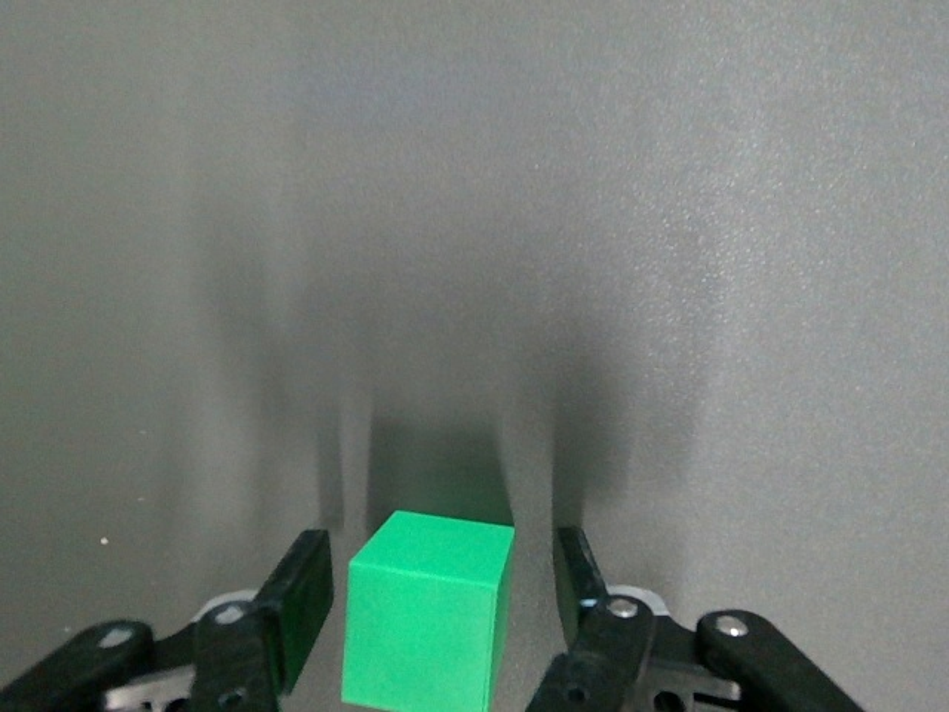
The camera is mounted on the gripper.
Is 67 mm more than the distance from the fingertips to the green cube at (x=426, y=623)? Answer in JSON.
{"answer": true}

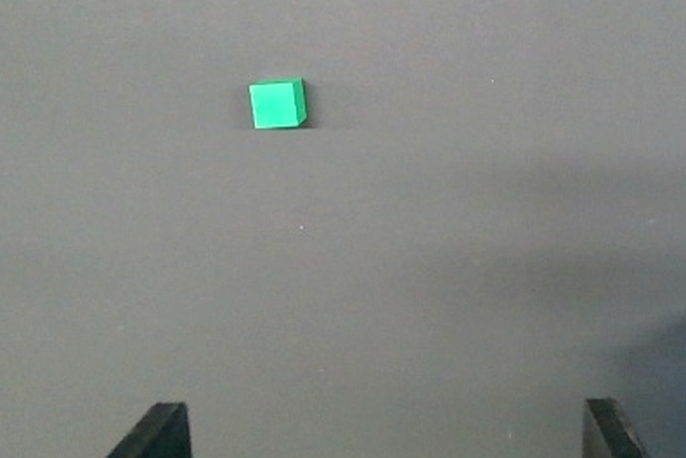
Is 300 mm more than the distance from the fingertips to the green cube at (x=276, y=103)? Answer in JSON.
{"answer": false}

